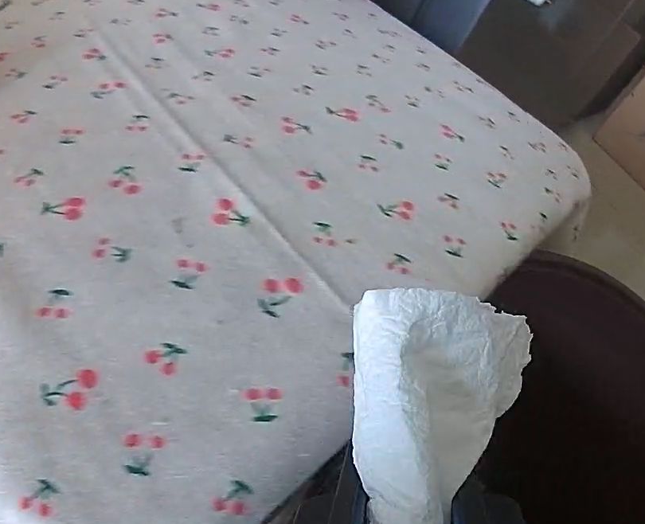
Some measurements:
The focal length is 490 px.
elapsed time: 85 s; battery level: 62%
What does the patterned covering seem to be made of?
It seems to be made of fabric.
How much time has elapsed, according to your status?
85 seconds
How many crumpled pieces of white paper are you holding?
You can see one crumpled piece of white paper in my gripper.
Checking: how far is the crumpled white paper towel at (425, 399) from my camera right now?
~9.5 cm
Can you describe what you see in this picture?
A crumpled white paper towel is held in my gripper near a dark brown bin, beside a table covered with a white cherry-print cloth.
